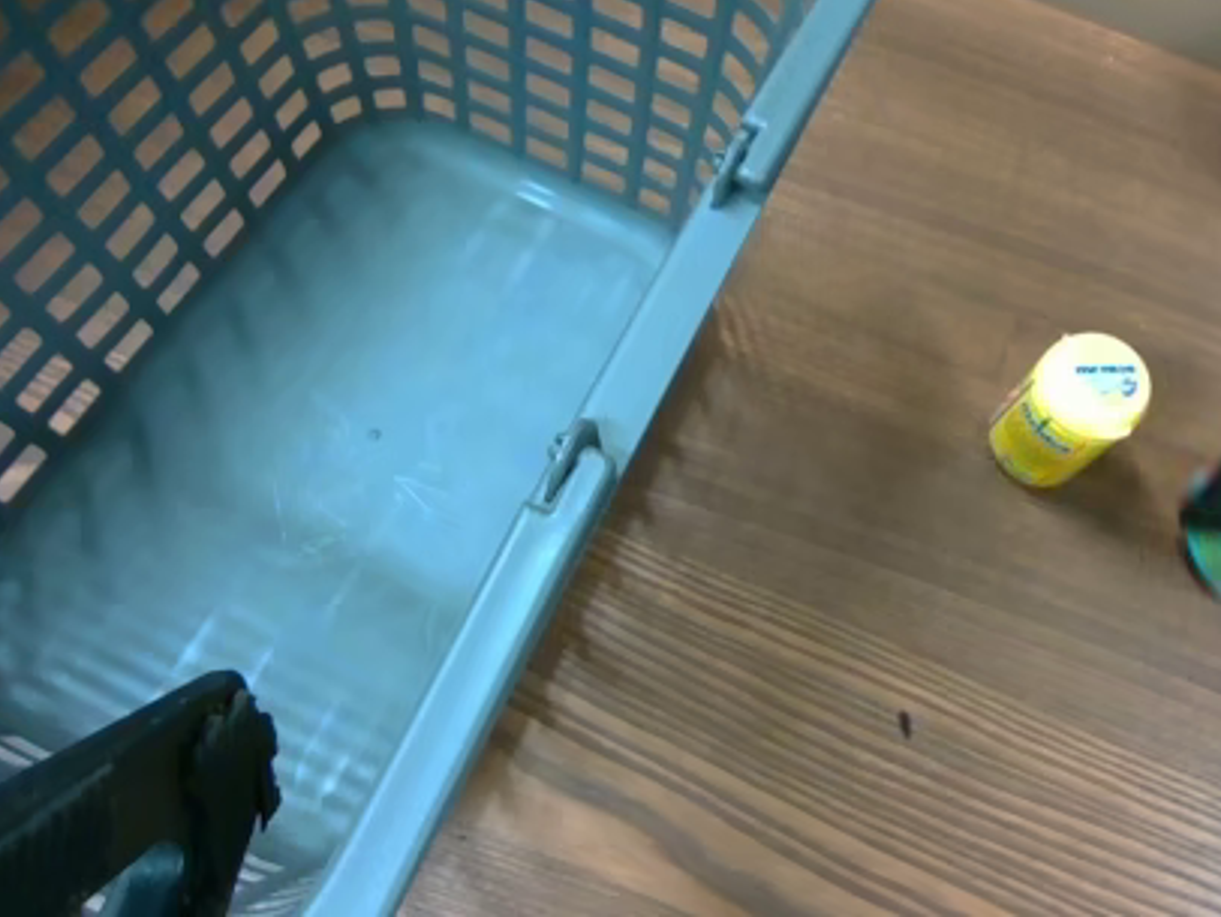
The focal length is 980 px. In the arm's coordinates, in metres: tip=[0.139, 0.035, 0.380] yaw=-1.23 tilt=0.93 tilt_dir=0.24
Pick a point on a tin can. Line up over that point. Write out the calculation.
Tin can: pixel (1072, 407)
Where the gripper would land: (627, 836)
Error right in the picture ≈ 0.203 m
Error up in the picture ≈ 0.193 m
Picture right, in the arm's axes = (cos(yaw), sin(yaw)) = (cos(-1.23), sin(-1.23)) = (0.334, -0.942)
Picture up, in the arm's axes = (-sin(yaw), cos(yaw)) = (0.942, 0.334)
Move = error right × picture right + error up × picture up = 0.203 × (0.334, -0.942) + 0.193 × (0.942, 0.334) = (0.250, -0.127) m
New position = tip + move = (0.139, 0.035) + (0.250, -0.127) = (0.389, -0.092) m
Length of the move = √(0.250² + (-0.127)²) = 0.280 m
Lined up already (within 0.02 m)? 0.280 ≥ 0.02, so no
